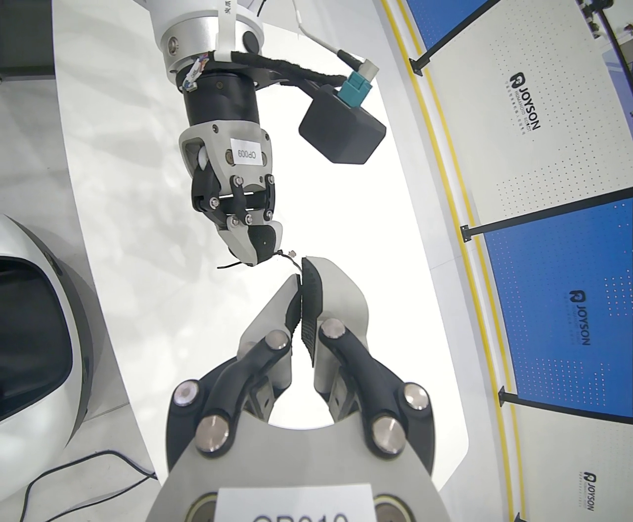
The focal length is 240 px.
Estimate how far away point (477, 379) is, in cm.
157.5
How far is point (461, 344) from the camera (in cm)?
150.3
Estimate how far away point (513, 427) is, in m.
1.817
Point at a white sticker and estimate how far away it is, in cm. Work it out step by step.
Location: (350, 502)
Edges: (217, 502), (373, 502)
Size in pixels = 373 - 217 = 156 px
Physical size: about 3.2 cm
Distance from the camera = focal length * physical size / size in pixels = 240 * 3.2 / 156 = 4.9 cm
